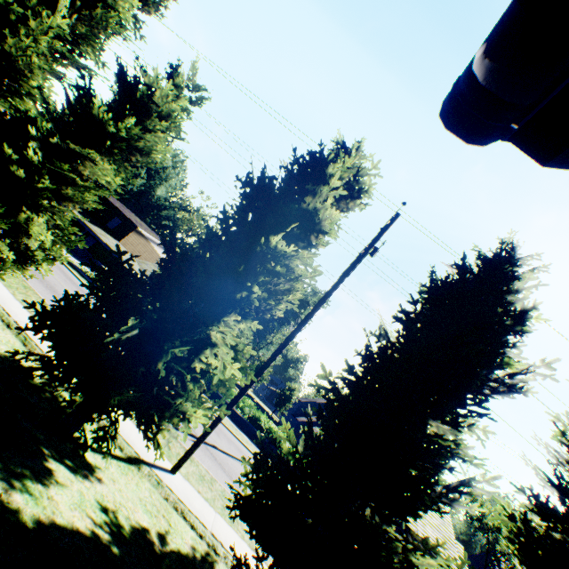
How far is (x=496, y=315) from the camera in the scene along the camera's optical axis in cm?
735

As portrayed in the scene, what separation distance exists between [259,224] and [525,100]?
6.44 metres

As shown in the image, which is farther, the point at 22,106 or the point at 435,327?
the point at 22,106

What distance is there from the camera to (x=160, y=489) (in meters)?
7.12

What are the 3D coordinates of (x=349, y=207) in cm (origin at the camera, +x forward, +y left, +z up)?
(846, -194, 229)

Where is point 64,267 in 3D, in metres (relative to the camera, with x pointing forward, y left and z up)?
(20.42, 15.80, 1.24)

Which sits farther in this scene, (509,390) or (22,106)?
(22,106)

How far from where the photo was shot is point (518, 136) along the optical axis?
1.01 metres

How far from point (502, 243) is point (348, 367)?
18.2 ft

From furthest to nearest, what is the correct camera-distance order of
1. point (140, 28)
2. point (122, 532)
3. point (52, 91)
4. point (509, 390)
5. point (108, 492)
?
1. point (140, 28)
2. point (52, 91)
3. point (509, 390)
4. point (108, 492)
5. point (122, 532)

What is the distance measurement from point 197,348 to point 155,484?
3.85 metres

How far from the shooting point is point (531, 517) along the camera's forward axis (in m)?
7.74

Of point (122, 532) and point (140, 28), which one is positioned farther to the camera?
point (140, 28)

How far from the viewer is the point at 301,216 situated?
782 centimetres

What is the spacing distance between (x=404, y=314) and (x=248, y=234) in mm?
4673

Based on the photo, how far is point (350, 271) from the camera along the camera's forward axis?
1059 cm

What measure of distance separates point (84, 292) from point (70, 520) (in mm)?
17754

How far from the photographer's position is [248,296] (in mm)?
6188

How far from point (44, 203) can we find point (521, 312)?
1271cm

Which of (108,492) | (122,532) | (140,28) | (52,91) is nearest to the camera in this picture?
(122,532)

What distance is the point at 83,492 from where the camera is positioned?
494 cm

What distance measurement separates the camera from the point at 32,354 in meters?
5.55

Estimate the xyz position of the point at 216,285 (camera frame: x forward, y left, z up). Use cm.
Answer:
(609, 146, -3)
